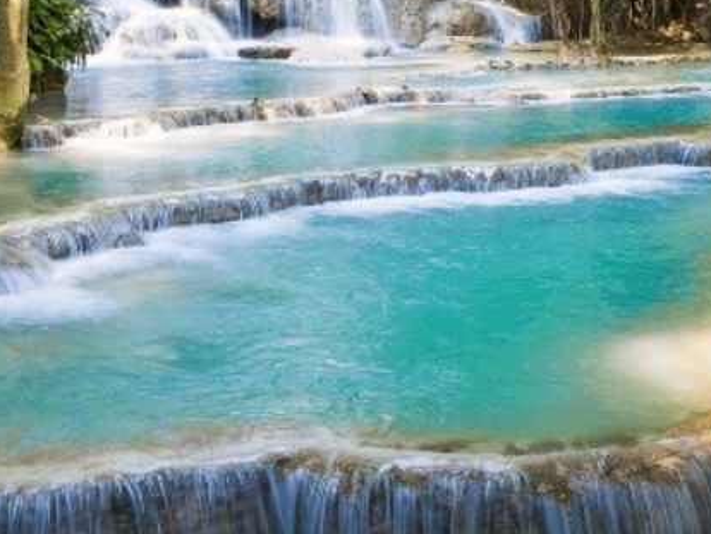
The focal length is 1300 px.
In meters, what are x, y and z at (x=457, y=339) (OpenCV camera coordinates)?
(0.51, 0.36, 6.55)

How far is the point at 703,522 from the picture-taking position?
486cm

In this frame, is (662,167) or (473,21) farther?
(473,21)

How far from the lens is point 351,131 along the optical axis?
12.0 metres

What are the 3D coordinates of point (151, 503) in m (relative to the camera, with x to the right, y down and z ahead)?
(-0.73, 0.85, 4.75)

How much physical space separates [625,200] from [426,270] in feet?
8.10

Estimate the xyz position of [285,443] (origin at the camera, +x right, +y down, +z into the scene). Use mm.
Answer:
(-268, 681, 5078)

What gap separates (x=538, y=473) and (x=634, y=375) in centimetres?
115

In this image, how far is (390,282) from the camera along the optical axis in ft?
25.0

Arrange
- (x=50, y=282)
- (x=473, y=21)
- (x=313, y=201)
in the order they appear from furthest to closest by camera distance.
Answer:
(x=473, y=21) > (x=313, y=201) > (x=50, y=282)

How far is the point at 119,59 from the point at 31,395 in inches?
518

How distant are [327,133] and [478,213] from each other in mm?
3008

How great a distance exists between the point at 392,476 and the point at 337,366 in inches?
54.9

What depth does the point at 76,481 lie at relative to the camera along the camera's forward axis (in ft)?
15.5

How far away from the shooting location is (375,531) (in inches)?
187

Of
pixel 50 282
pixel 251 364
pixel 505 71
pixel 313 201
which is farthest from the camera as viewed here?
pixel 505 71

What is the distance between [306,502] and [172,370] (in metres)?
1.45

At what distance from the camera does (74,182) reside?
960 cm

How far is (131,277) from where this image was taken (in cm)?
764

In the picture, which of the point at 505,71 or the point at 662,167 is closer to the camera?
the point at 662,167

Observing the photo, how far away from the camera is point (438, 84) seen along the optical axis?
15.1 metres

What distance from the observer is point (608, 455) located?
4.86m
